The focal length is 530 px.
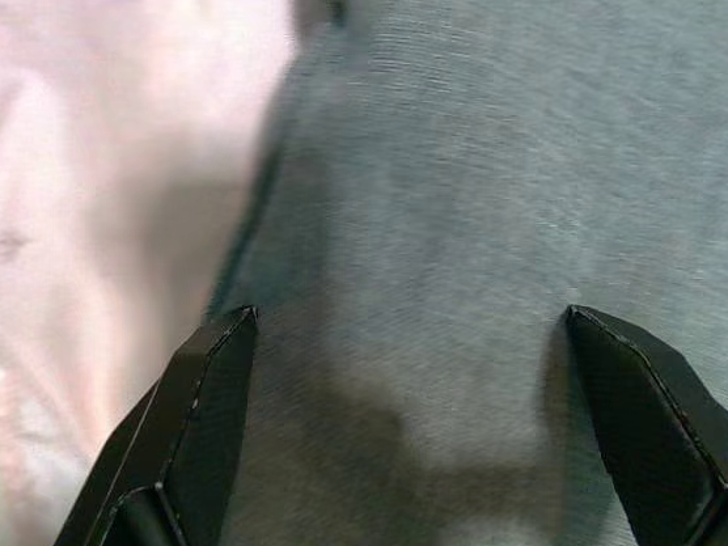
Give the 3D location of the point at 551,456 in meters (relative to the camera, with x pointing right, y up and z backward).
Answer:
(0.038, -0.037, -0.107)

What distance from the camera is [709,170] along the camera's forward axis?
0.112m

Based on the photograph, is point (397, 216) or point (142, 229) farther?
point (142, 229)

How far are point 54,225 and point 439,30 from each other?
0.466 feet

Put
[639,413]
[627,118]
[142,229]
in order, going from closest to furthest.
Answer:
[639,413], [627,118], [142,229]

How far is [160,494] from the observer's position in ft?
0.221

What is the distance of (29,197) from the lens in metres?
0.177

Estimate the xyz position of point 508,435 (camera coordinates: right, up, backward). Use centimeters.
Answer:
(2.9, -3.3, -10.7)

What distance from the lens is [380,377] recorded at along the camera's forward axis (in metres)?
0.107

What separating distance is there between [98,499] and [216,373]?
25 mm

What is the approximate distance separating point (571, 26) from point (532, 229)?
0.043m

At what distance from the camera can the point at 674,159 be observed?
111 mm

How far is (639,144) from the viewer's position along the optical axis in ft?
0.362

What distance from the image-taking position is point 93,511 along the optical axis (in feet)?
0.216

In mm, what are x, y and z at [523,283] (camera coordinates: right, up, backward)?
(32, -2, -108)

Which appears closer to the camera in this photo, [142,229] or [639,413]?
[639,413]

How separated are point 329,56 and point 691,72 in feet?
0.254

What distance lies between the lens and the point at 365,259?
0.348 feet

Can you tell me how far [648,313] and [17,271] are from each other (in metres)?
0.187

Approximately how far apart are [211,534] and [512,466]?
0.192 ft

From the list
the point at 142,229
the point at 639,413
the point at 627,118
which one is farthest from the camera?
the point at 142,229

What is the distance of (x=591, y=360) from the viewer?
0.101 metres
